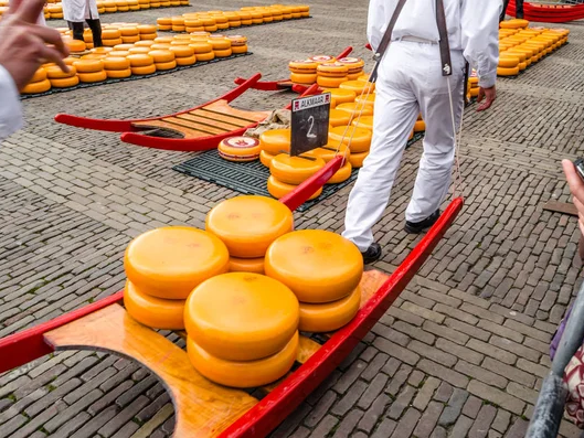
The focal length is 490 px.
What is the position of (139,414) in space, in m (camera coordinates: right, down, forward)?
(-0.75, 0.96, 2.42)

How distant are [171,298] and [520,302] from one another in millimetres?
2304

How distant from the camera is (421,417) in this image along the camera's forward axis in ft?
8.01

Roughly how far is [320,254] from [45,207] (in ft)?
9.85

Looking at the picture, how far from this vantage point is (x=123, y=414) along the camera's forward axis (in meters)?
2.42

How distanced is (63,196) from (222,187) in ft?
4.77

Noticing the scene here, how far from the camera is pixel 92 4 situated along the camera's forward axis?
9.39 metres

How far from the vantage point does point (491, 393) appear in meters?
2.58

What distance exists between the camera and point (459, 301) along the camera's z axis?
129 inches

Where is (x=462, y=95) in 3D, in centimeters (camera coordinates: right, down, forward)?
(119, -87, 342)

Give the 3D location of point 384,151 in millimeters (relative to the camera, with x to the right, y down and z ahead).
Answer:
(641, -465, 3382)

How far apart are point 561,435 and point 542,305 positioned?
1.09 meters

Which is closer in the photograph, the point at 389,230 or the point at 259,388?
the point at 259,388

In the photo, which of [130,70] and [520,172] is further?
[130,70]

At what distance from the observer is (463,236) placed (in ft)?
13.3

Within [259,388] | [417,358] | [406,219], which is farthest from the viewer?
[406,219]

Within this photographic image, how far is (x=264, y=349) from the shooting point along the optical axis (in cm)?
201

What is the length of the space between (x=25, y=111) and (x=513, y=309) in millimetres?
6648

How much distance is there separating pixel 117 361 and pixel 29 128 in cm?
465

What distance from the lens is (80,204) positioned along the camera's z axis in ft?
14.6

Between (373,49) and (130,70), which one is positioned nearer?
(373,49)

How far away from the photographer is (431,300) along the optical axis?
3.27 metres

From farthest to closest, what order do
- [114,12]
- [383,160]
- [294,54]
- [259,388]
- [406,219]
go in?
[114,12] > [294,54] > [406,219] > [383,160] > [259,388]
